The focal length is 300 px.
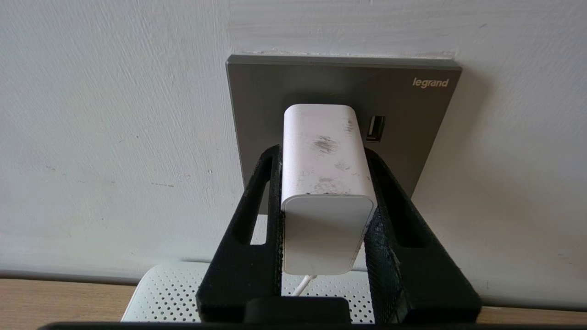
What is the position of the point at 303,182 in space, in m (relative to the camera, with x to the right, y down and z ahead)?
(0.003, 0.004, 0.091)

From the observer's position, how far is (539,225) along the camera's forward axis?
0.552 ft

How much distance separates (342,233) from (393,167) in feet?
0.158

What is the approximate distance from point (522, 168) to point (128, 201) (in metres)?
0.212

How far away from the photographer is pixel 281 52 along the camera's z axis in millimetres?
110

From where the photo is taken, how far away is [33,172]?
16.6 centimetres

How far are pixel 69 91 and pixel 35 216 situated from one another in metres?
0.117

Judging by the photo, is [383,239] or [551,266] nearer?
[383,239]

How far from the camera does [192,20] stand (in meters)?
0.105

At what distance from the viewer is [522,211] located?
0.161m

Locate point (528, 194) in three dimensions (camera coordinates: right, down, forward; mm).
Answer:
(120, 13, 152)

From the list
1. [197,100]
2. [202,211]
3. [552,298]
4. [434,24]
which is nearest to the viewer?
[434,24]

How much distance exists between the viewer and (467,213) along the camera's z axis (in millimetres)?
165

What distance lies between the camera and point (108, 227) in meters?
0.197

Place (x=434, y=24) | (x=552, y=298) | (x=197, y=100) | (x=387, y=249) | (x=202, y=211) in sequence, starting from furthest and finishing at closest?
(x=552, y=298)
(x=202, y=211)
(x=197, y=100)
(x=434, y=24)
(x=387, y=249)

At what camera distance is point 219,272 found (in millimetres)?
70

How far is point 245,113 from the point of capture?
4.66 inches

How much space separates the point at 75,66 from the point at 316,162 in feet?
0.352

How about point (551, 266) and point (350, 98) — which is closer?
point (350, 98)

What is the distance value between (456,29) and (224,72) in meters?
0.085

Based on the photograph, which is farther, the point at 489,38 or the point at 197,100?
the point at 197,100

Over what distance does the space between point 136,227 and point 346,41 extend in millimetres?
173

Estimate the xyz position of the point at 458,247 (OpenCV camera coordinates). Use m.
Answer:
(0.104, 0.050, 0.188)
